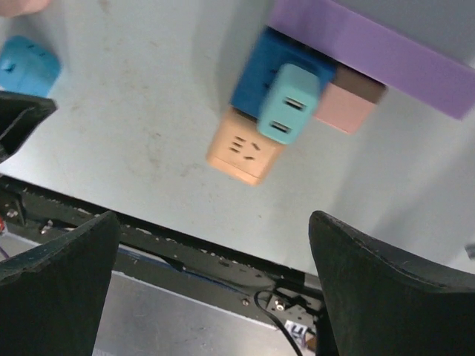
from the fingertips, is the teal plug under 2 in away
No.
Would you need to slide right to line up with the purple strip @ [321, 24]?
Yes.
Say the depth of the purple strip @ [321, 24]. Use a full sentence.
From the lens, the purple strip @ [321, 24] is about 8.5 in away.
